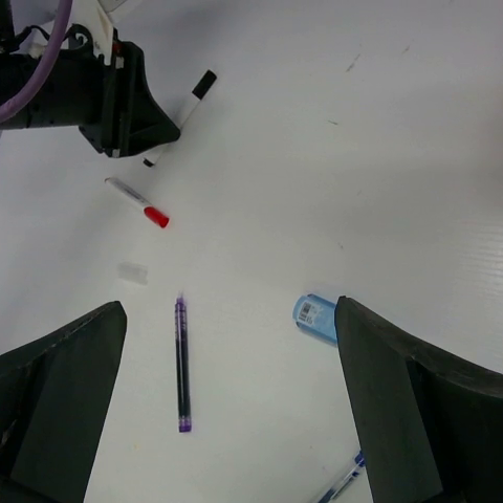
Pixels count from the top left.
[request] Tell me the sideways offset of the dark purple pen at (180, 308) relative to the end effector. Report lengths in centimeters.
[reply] 5.1 centimeters left.
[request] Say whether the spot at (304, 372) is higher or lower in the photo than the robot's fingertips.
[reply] Lower.
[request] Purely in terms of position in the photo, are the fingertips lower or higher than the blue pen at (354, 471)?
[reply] Higher.
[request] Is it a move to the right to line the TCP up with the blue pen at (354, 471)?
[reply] Yes.
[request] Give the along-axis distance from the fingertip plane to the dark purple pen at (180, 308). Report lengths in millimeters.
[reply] 124 millimeters.
